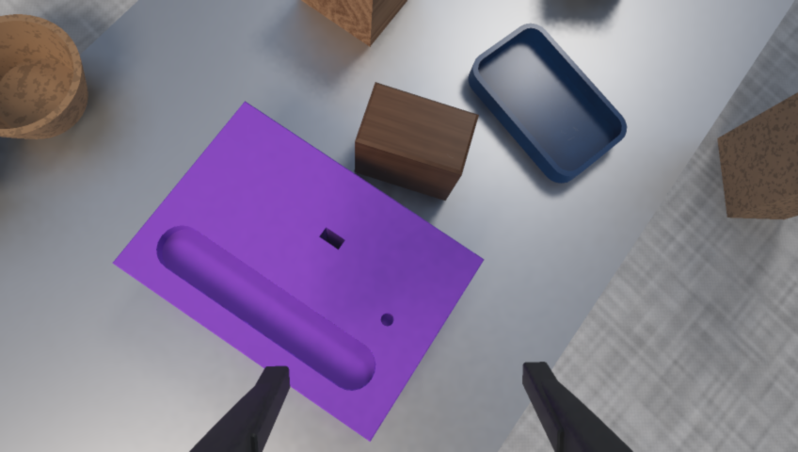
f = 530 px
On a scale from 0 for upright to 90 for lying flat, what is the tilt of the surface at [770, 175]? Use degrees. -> 0
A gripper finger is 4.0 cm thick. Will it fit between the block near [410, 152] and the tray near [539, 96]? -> no
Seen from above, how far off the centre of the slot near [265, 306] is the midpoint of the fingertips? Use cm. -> 5.2
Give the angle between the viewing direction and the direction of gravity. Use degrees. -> 14
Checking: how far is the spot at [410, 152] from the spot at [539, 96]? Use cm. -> 8.8
